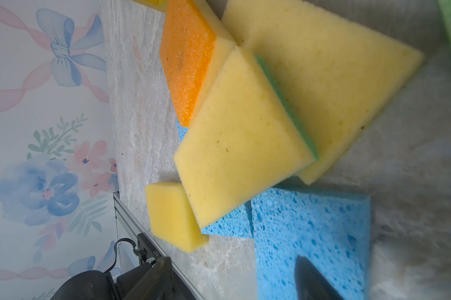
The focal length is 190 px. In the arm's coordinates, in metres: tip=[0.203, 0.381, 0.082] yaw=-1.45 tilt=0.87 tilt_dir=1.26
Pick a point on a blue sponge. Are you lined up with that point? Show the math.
Blue sponge: at (316, 225)
Going straight down, the gripper lands at: (286, 230)
Gap right in the image ≈ 0.019 m
Gap up in the image ≈ 0.010 m
Image right, in the arm's axes = (cos(yaw), sin(yaw)) = (cos(-1.45), sin(-1.45)) = (0.121, -0.993)
Image up, in the arm's axes = (-sin(yaw), cos(yaw)) = (0.993, 0.121)
Move = gap right × image right + gap up × image up = 0.019 × (0.121, -0.993) + 0.010 × (0.993, 0.121) = (0.012, -0.018) m
Target = tip + move = (0.203, 0.381) + (0.012, -0.018) = (0.215, 0.363) m
Length of the move = √(0.012² + (-0.018)²) = 0.022 m
Lined up (within 0.02 m)? 0.022 ≥ 0.02, so no
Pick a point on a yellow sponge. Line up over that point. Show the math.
Yellow sponge: at (174, 226)
Going straight down, the gripper lands at: (286, 230)
Gap right in the image ≈ -0.138 m
Gap up in the image ≈ -0.043 m (measured parallel to the ground, though from here the point appears above the landing spot)
Image right, in the arm's axes = (cos(yaw), sin(yaw)) = (cos(-1.45), sin(-1.45)) = (0.121, -0.993)
Image up, in the arm's axes = (-sin(yaw), cos(yaw)) = (0.993, 0.121)
Move = gap right × image right + gap up × image up = -0.138 × (0.121, -0.993) + (-0.043) × (0.993, 0.121) = (-0.059, 0.132) m
Target = tip + move = (0.203, 0.381) + (-0.059, 0.132) = (0.144, 0.513) m
Length of the move = √((-0.059)² + 0.132²) = 0.145 m
Lined up before moving (within 0.02 m)? 0.145 ≥ 0.02, so no
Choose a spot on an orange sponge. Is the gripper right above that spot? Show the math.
Orange sponge: at (197, 45)
Going straight down, the gripper lands at: (286, 230)
Gap right in the image ≈ -0.052 m
Gap up in the image ≈ 0.115 m
Image right, in the arm's axes = (cos(yaw), sin(yaw)) = (cos(-1.45), sin(-1.45)) = (0.121, -0.993)
Image up, in the arm's axes = (-sin(yaw), cos(yaw)) = (0.993, 0.121)
Move = gap right × image right + gap up × image up = -0.052 × (0.121, -0.993) + 0.115 × (0.993, 0.121) = (0.108, 0.066) m
Target = tip + move = (0.203, 0.381) + (0.108, 0.066) = (0.311, 0.447) m
Length of the move = √(0.108² + 0.066²) = 0.127 m
Lined up (within 0.02 m)? 0.127 ≥ 0.02, so no
